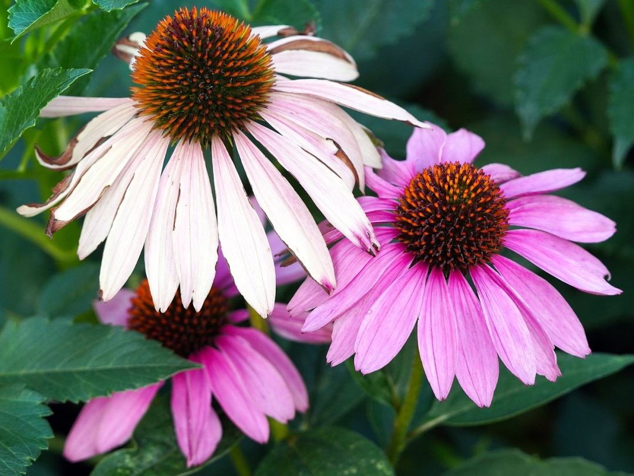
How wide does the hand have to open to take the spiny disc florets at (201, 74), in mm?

~35 millimeters

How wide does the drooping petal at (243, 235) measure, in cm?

~1.0 centimeters

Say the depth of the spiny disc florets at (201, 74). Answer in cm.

~27.7 centimeters

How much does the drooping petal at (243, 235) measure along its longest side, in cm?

~4.3 centimeters

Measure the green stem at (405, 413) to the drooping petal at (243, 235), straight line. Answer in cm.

~7.6 centimeters

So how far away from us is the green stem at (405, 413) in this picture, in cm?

~29.9 centimeters

